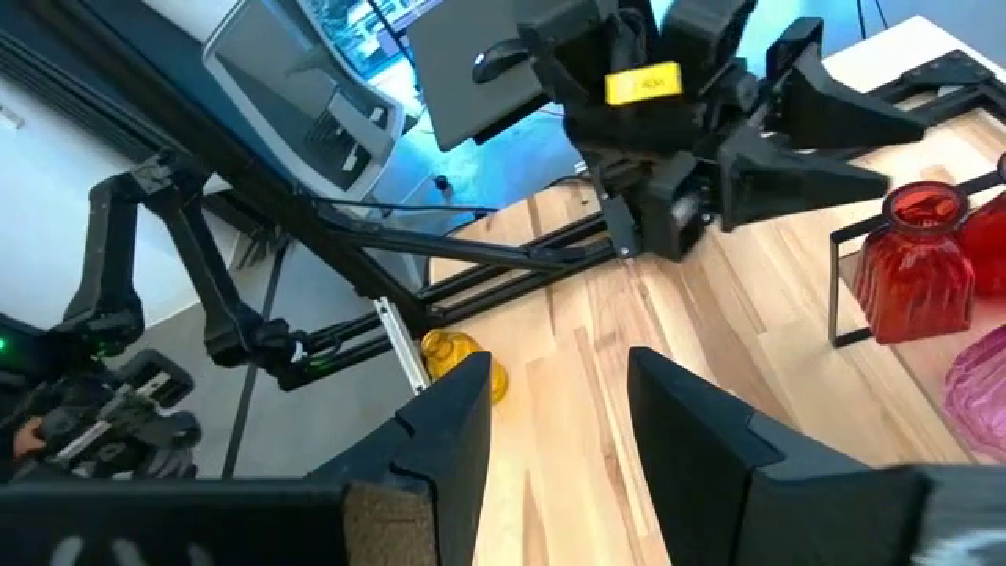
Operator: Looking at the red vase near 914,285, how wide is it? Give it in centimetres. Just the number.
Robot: 6.1
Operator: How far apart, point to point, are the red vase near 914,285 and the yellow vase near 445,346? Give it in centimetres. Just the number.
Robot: 42.8
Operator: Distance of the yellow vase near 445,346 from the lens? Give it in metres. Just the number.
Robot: 0.582
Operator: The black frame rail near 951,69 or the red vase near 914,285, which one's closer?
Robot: red vase
